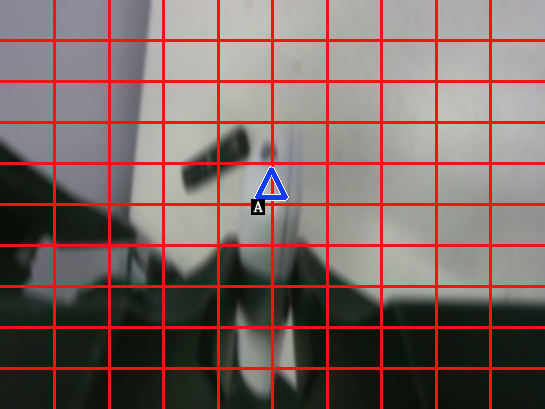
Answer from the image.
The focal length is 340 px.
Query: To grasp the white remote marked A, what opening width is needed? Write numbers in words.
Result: Two centimetres.
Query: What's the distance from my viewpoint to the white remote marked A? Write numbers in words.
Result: Ten centimetres.
